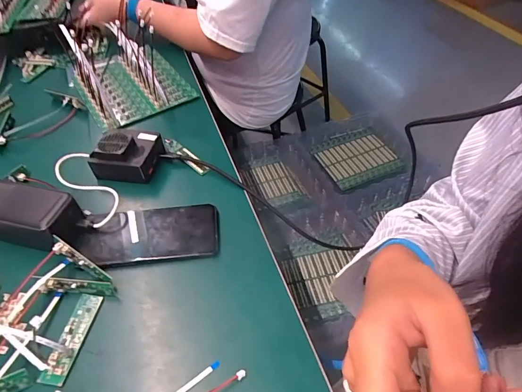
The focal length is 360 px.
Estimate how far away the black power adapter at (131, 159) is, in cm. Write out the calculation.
Opposite edges: (90, 153), (164, 152)
True size parallel to the image plane ≈ 10.0 cm
Apparent size = √((164 − 90)² + (153 − 152)²) = 74 px
Depth = focal length × true size / apparent size = 360 × 10.0 / 74 = 48.6 cm
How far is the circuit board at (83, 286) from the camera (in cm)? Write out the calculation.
Opposite edges: (42, 285), (115, 289)
True size parallel to the image plane ≈ 7.5 cm
Apparent size = √((115 − 42)² + (289 − 285)²) = 73 px
Depth = focal length × true size / apparent size = 360 × 7.5 / 73 = 37.0 cm
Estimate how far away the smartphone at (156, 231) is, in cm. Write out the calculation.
Opposite edges: (74, 245), (218, 229)
True size parallel to the image plane ≈ 16.8 cm
Apparent size = √((218 − 74)² + (245 − 229)²) = 145 px
Depth = focal length × true size / apparent size = 360 × 16.8 / 145 = 41.7 cm
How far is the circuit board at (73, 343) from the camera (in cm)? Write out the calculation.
Opposite edges: (93, 295), (48, 385)
True size parallel to the image plane ≈ 9.6 cm
Apparent size = √((93 − 48)² + (385 − 295)²) = 101 px
Depth = focal length × true size / apparent size = 360 × 9.6 / 101 = 34.2 cm
